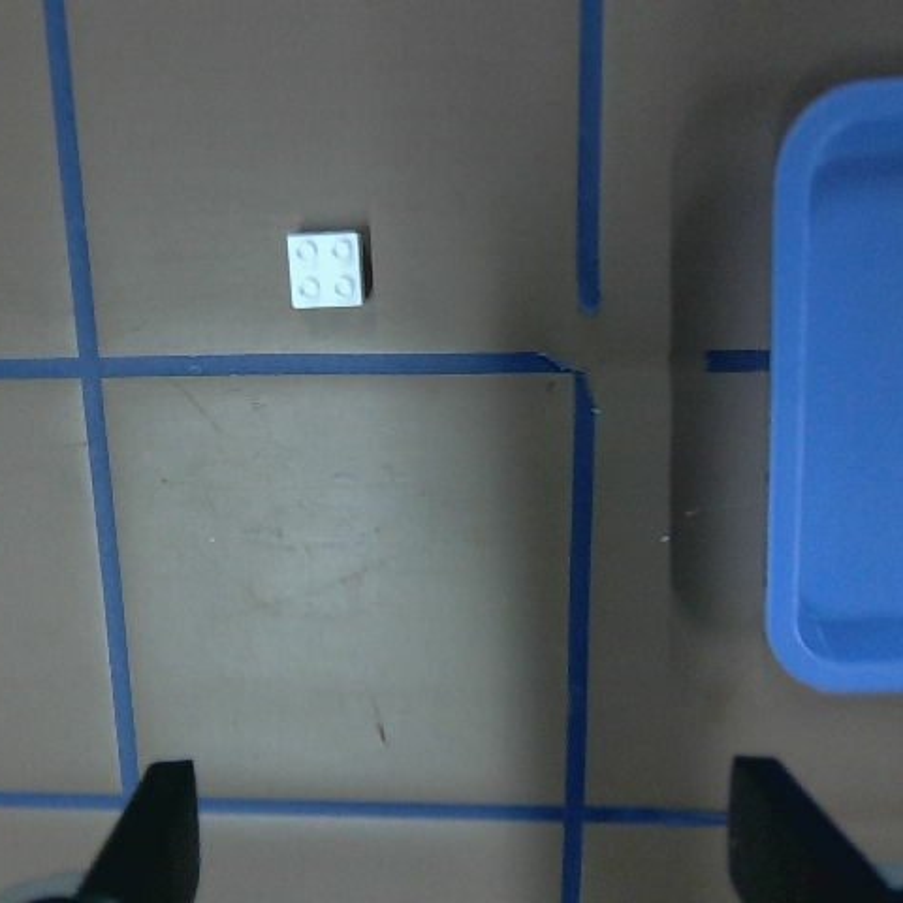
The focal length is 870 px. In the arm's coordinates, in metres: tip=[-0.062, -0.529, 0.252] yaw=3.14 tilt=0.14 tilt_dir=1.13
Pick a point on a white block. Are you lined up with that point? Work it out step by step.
White block: pixel (326, 258)
Where the gripper would land: (459, 440)
Error right in the image: about -0.062 m
Error up in the image: about 0.088 m
Image right, in the arm's axes = (cos(yaw), sin(yaw)) = (cos(3.14), sin(3.14)) = (-1.000, 0.002)
Image up, in the arm's axes = (-sin(yaw), cos(yaw)) = (-0.002, -1.000)
Move = error right * image right + error up * image up = -0.062 * (-1.000, 0.002) + 0.088 * (-0.002, -1.000) = (0.062, -0.088) m
Target = tip + move = (-0.062, -0.529) + (0.062, -0.088) = (0.000, -0.617) m
Distance to move = sqrt(0.062^2 + (-0.088)^2) = 0.108 m
Lined up (within 0.02 m)? 0.108 >= 0.02, so no
